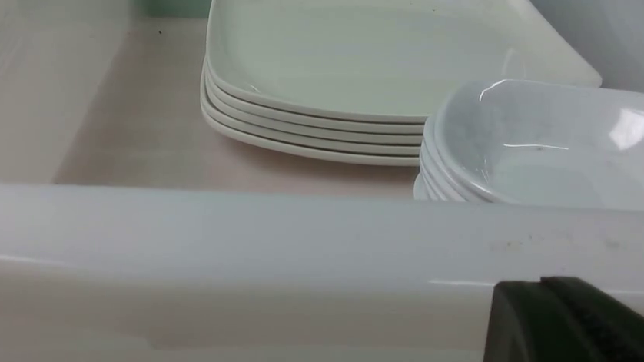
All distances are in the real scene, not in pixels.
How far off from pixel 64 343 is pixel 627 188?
26.6 cm

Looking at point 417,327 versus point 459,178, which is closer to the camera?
point 417,327

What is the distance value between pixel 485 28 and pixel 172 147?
0.25 m

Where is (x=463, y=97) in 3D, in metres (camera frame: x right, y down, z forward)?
(0.068, -0.040, 0.336)

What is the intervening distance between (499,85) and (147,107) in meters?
0.23

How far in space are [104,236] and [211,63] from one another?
0.904 feet

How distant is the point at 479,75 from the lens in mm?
472

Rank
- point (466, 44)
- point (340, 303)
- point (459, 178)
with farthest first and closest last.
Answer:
point (466, 44) > point (459, 178) > point (340, 303)

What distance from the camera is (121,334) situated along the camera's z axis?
0.462 ft

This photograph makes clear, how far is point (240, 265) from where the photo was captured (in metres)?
0.13

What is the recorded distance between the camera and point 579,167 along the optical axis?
337mm

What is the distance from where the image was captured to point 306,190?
39.7 cm

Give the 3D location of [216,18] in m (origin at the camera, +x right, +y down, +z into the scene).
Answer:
(-0.072, -0.111, 0.465)

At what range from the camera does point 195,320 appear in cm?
13.5

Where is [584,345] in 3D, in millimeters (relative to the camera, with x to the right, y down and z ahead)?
(34, 22, 95)

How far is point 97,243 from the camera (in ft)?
0.43

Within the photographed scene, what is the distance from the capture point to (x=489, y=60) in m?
0.49

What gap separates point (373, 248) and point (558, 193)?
0.21 m

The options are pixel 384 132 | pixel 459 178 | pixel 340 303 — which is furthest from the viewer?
pixel 384 132

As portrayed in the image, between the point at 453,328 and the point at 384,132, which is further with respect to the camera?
the point at 384,132

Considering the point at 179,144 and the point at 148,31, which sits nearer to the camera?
the point at 179,144

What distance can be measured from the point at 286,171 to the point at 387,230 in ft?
0.87

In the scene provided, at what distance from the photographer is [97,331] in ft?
0.46
